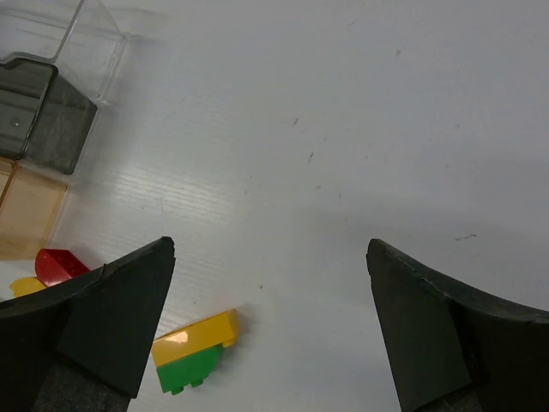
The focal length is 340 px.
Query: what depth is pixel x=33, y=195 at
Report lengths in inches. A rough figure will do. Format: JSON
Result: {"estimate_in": 11}
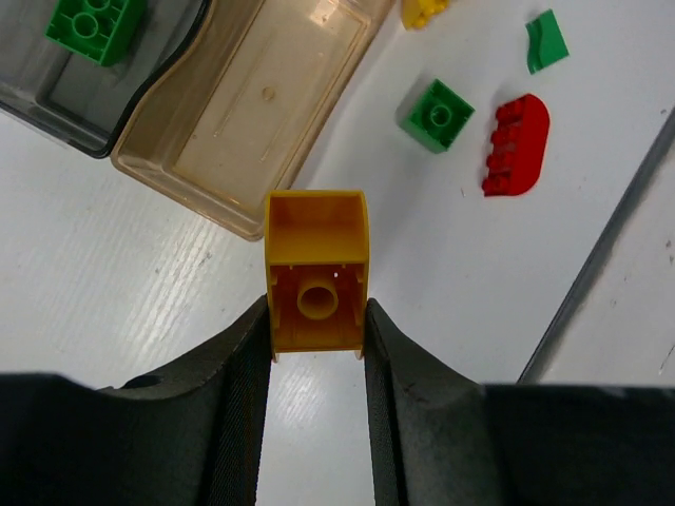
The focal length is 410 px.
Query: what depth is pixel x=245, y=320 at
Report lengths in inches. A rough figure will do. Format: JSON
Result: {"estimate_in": 5}
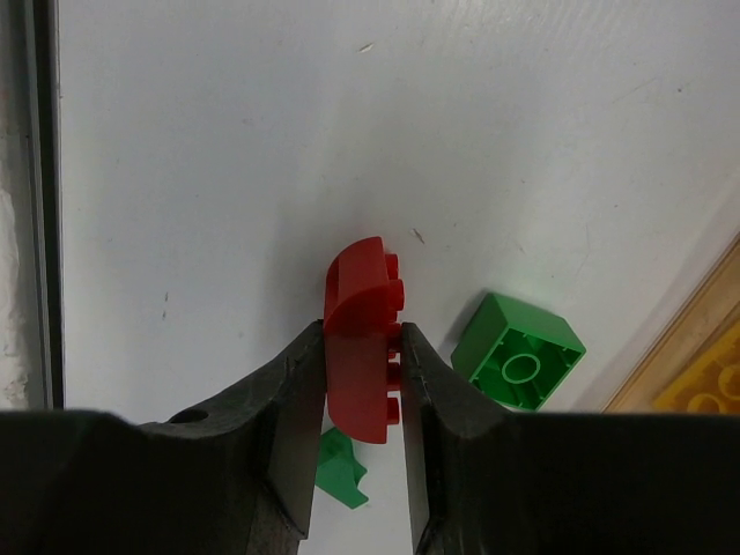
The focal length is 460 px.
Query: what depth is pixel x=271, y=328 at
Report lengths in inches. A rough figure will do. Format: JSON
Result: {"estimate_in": 7}
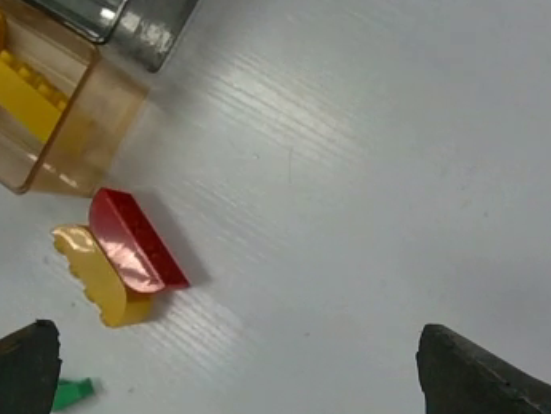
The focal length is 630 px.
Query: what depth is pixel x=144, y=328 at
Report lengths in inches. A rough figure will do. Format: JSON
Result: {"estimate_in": 14}
